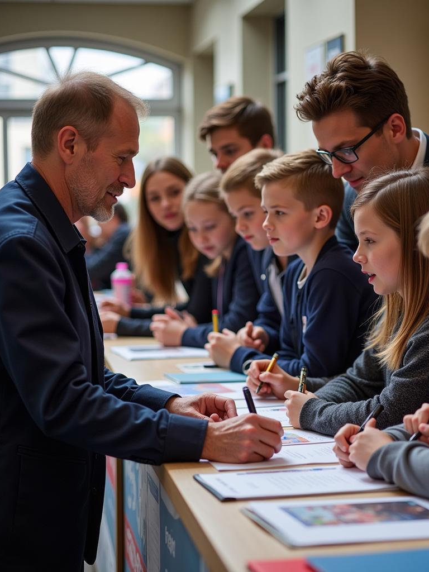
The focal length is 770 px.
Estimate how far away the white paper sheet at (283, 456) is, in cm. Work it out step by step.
Endpoints: (211, 463), (334, 454)
Actual span ≈ 23.4 cm
Span in the image = √((334 − 211)² + (463 − 454)²) = 123 px
Depth = focal length × actual span / span in the image = 770 × 23.4 / 123 = 146.5 cm
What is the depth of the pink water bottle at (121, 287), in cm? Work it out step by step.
Endpoints: (126, 262), (126, 306)
Actual span ≈ 23.1 cm
Span in the image = 306 − 262 = 44 px
Depth = focal length × actual span / span in the image = 770 × 23.1 / 44 = 404.2 cm
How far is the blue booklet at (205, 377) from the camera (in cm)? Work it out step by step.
Endpoints: (167, 378), (244, 375)
Actual span ≈ 23.2 cm
Span in the image = √((244 − 167)² + (378 − 375)²) = 77 px
Depth = focal length × actual span / span in the image = 770 × 23.2 / 77 = 232.0 cm
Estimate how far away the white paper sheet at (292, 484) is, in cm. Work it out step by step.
Endpoints: (209, 491), (381, 481)
Actual span ≈ 28.8 cm
Span in the image = √((381 − 209)² + (491 − 481)²) = 172 px
Depth = focal length × actual span / span in the image = 770 × 28.8 / 172 = 128.9 cm
